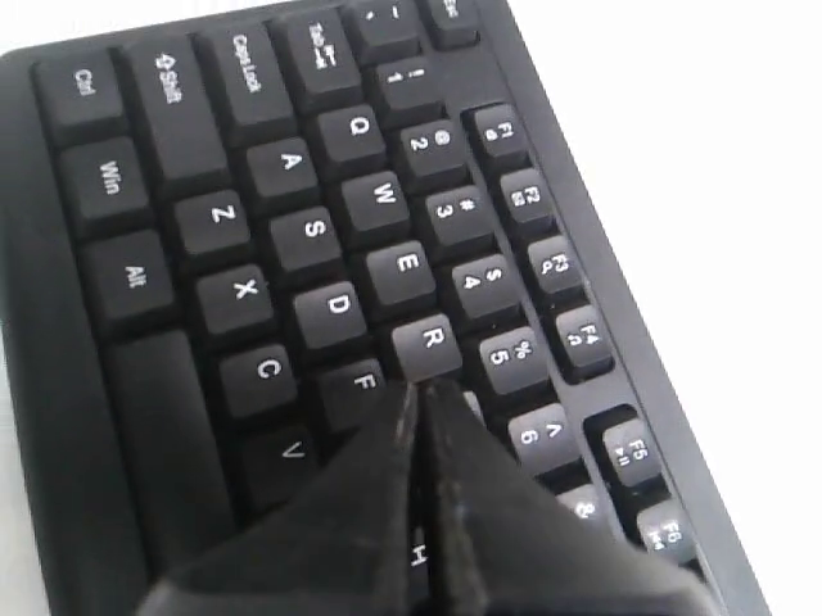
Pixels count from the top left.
[request] From the fingertips, how far forward (along the gripper axis) is the keyboard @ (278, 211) in mm?
[reply] 47
[request] Give the lateral move that would center the gripper on the keyboard. (in mm) Positive means right.
[reply] -32
[request] Wrist camera view: which way, up or down, to aim the gripper at the keyboard?
[reply] up
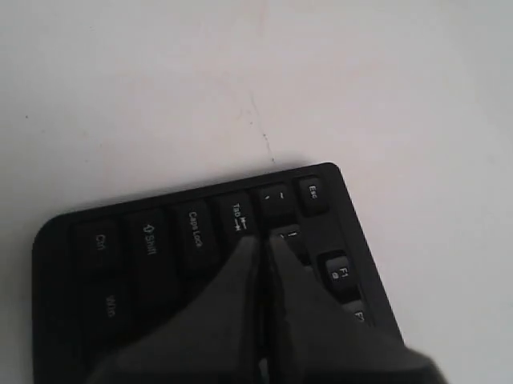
[request] From the fingertips, how far forward (along the gripper axis) is the keyboard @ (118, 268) in mm?
[reply] 33
[request] Give the lateral move that would center the gripper on the keyboard. (in mm) Count right as positive.
[reply] -55
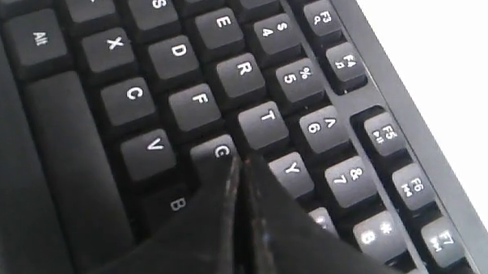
[request] From the fingertips, how far forward (along the gripper axis) is the keyboard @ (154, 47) in mm?
[reply] 32
[request] Give the lateral move that would center the gripper on the keyboard. (in mm) Positive means right.
[reply] -28
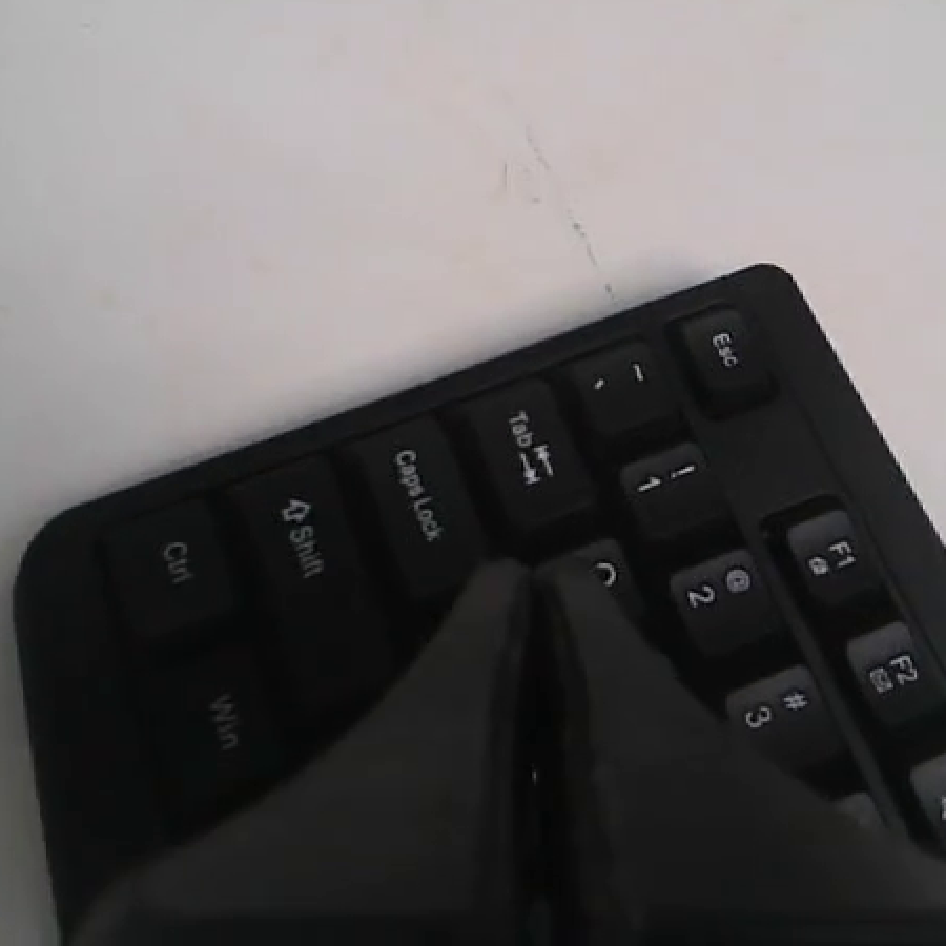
[request] From the fingertips, how far forward (along the gripper axis) is the keyboard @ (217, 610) in mm?
[reply] 34
[request] Give the lateral move that would center the gripper on the keyboard. (in mm) Use signs: + is right.
[reply] -46
